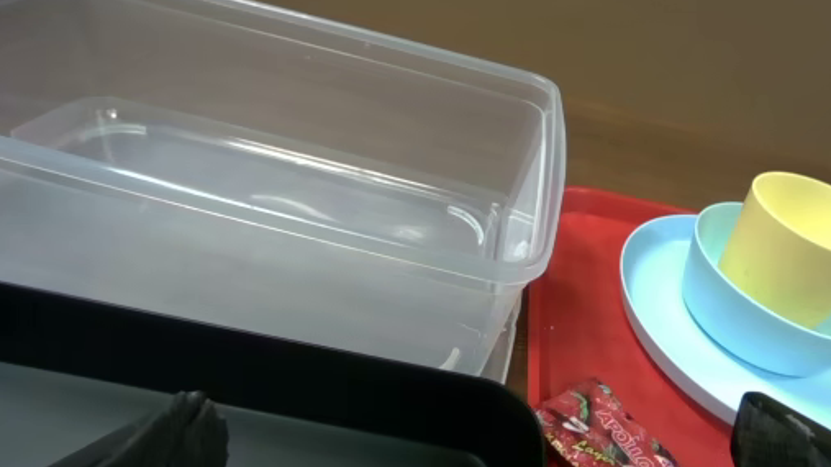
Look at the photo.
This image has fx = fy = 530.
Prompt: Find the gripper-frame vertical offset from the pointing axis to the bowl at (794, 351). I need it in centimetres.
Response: The up/down move of the end effector in its own frame that lines it up with the bowl at (794, 351) is 11.0 cm down.

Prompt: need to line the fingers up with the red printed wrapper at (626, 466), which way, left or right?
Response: Should be right.

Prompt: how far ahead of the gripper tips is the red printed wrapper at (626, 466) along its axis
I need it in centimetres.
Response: Close to 9.5 cm.

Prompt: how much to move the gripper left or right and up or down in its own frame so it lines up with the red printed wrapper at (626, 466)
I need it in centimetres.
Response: Move 6.6 cm to the right and 12.5 cm down.

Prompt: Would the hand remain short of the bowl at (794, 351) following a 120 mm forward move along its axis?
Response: Yes.

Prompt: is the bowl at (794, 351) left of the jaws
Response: No.

